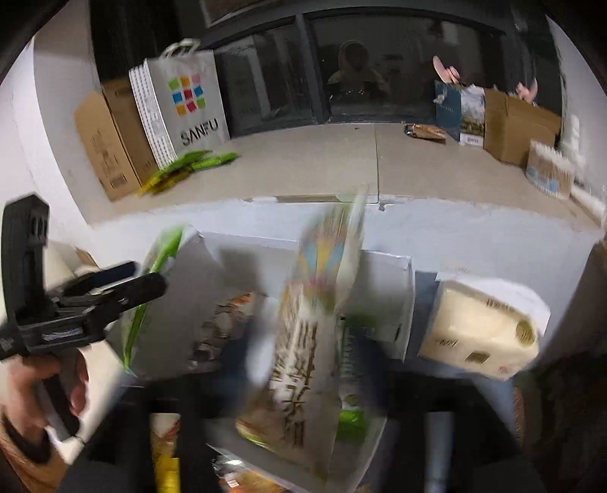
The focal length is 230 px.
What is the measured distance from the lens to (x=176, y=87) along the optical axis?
508mm

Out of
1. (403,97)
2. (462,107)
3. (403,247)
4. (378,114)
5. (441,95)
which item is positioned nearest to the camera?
(403,247)

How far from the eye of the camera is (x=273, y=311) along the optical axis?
325mm

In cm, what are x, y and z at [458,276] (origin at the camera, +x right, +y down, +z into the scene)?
(13.8, 1.3, 16.9)

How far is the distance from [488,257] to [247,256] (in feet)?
1.175

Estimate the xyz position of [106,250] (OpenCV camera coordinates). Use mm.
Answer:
(-709, -42, 640)

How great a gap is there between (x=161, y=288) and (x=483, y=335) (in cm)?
28.9

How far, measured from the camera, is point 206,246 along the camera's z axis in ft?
1.092

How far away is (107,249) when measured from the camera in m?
0.630

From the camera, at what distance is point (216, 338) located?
259 mm

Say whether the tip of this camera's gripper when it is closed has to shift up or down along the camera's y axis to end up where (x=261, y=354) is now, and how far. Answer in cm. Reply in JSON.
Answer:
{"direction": "down", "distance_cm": 7.9}

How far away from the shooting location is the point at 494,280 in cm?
15.0

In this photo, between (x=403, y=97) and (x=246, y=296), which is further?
(x=403, y=97)

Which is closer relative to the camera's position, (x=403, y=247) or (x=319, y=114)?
(x=403, y=247)

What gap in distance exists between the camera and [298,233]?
0.350 metres

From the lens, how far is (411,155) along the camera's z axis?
1.224 ft

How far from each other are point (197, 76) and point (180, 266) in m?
0.727

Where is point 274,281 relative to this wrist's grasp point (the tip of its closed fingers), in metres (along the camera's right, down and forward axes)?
(-0.035, -0.011, 0.185)

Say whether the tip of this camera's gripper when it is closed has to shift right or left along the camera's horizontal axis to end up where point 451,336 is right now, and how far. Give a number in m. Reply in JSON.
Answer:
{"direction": "right", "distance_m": 0.147}

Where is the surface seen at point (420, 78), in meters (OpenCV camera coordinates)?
(0.384, -0.586, 0.494)

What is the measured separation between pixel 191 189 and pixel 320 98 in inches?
21.02

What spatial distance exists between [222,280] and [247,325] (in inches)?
4.32

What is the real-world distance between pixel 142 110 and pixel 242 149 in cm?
37.7

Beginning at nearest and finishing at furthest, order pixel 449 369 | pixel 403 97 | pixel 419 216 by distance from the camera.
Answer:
pixel 449 369 → pixel 419 216 → pixel 403 97

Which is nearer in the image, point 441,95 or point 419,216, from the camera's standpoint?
point 419,216

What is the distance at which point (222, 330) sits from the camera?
267 mm

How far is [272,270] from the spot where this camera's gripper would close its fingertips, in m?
0.177
